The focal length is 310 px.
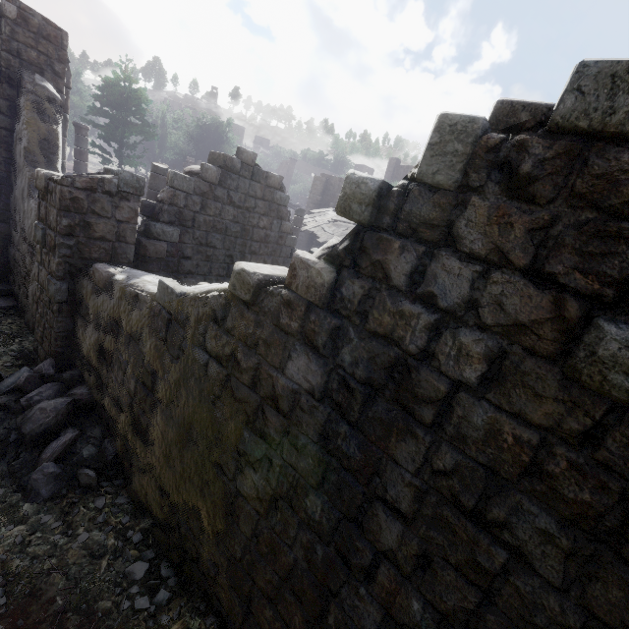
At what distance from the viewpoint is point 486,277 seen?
2.05m

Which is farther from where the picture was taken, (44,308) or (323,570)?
(44,308)

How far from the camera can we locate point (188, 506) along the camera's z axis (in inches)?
173

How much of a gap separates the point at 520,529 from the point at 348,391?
4.74 feet

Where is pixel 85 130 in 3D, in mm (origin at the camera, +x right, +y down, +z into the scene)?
(-9799, -7869, 13430)

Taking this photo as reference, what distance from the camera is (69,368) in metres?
6.78

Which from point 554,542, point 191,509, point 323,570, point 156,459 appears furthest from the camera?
point 156,459

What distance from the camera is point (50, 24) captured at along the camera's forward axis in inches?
326

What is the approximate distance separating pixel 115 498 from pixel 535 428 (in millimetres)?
6067

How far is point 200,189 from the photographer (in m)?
7.81

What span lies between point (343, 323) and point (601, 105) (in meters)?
2.04

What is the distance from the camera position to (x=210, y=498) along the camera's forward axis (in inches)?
157

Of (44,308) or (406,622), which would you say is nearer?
(406,622)

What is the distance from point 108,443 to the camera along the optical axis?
18.2 ft

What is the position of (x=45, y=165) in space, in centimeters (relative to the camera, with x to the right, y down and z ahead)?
(-710, -393, 830)

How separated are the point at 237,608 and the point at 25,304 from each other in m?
9.18

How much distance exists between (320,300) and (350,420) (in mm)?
1090

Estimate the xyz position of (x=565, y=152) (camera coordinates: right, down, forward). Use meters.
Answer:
(1.41, -0.91, 1.77)

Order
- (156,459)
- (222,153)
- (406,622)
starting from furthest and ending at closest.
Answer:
1. (222,153)
2. (156,459)
3. (406,622)

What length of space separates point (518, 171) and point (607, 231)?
58cm

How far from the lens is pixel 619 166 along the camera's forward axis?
5.37 ft

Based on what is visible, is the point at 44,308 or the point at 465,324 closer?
the point at 465,324

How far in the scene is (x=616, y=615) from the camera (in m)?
1.74
